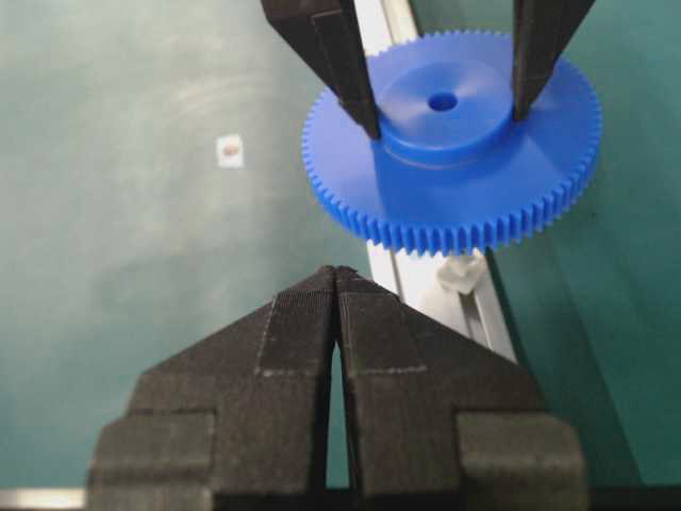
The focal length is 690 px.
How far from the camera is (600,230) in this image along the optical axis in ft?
1.27

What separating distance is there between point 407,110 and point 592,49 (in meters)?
0.28

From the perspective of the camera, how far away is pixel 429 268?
1.200 ft

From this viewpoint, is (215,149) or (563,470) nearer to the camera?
(563,470)

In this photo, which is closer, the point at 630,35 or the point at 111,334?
the point at 111,334

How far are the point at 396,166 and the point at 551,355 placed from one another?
15.0 cm

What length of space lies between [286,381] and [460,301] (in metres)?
0.27

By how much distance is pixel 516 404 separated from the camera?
8.5 cm

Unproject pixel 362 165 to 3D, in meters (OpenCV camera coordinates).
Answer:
(0.010, -0.038, 0.262)

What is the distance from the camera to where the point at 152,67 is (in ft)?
1.75

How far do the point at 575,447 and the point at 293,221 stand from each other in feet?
1.15

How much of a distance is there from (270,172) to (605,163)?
208mm

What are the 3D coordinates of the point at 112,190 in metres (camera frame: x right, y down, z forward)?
(-0.149, -0.050, 0.461)

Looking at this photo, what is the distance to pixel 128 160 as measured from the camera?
47.6cm

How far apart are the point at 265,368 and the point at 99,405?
301 millimetres

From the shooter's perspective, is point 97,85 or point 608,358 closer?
point 608,358

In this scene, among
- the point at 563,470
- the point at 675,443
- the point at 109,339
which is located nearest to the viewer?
the point at 563,470

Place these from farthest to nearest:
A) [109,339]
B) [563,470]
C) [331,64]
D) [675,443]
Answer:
[109,339] → [675,443] → [331,64] → [563,470]

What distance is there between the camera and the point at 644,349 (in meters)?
0.34

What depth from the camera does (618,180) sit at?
40.7 centimetres

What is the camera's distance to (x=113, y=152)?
48.2cm

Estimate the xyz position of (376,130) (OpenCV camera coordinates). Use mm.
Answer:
(15, -50, 257)

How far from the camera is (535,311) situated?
0.36 meters
